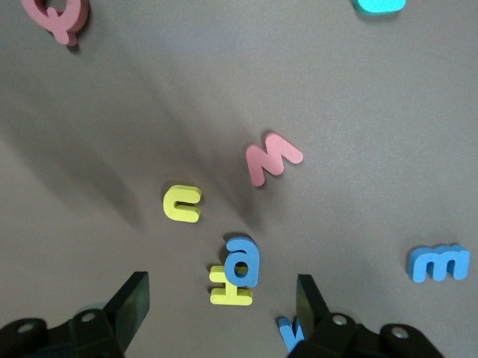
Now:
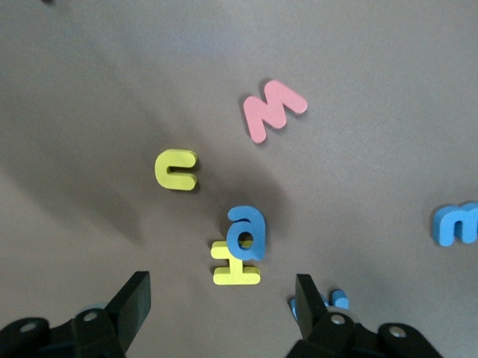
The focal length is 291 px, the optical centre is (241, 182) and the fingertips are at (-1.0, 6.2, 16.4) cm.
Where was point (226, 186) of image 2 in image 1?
[226, 219]
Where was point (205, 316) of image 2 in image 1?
[200, 329]
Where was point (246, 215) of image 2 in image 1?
[242, 246]
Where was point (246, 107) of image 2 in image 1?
[248, 155]
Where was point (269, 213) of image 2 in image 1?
[264, 246]
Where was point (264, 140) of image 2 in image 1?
[262, 184]
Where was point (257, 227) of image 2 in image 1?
[252, 258]
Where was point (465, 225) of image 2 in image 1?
[436, 266]
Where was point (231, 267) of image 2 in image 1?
[227, 290]
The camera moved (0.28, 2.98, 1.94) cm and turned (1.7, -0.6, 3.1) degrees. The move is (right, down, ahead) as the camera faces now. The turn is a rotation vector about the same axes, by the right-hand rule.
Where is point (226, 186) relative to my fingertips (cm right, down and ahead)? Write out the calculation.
Match in image 1: (226, 219)
Lens distortion: small
With the camera's turn undone = (226, 219) rotated by (-1.7, 0.6, -3.1) degrees = (231, 228)
Shift in y = 228 - 186 = 42 px
Pixels from centre = 228 - 182 = 46 px
Depth = (focal length * move down - pixels from centre * move ahead) / shift = (291 * 2.98 - 46 * 1.94) / 42 = (867.18 - 89.24) / 42 = 777.94 / 42 = 18.5 cm
Right of the camera = (x - centre x) * depth / focal length = (226 - 241) * 18.5 / 291 = -1.0 cm
Down from the camera = (y - centre y) * depth / focal length = (186 - 182) * 18.5 / 291 = 0.3 cm
Offset = (right, down, depth) - fingertips = (-1.0, 0.3, 18.5) - (-1.0, 6.2, 16.4) = (0.0, -5.9, 2.1) cm
Is that point where the fingertips would close? no
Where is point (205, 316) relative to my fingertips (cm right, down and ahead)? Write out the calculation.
Match in image 1: (200, 329)
Lens distortion: small
With the camera's turn undone = (200, 329) rotated by (-1.7, 0.6, -3.1) degrees = (211, 342)
Shift in y = 342 - 316 = 26 px
Pixels from centre = 342 - 182 = 160 px
Depth = (focal length * move down - pixels from centre * move ahead) / shift = (291 * 2.98 - 160 * 1.94) / 26 = (867.18 - 310.4) / 26 = 556.78 / 26 = 21.4 cm
Right of the camera: about -2.7 cm
Down from the camera: about 10.0 cm
Offset = (right, down, depth) - fingertips = (-2.7, 10.0, 21.4) - (-1.0, 6.2, 16.4) = (-1.7, 3.8, 5.0) cm
Is that point where the fingertips would close? no
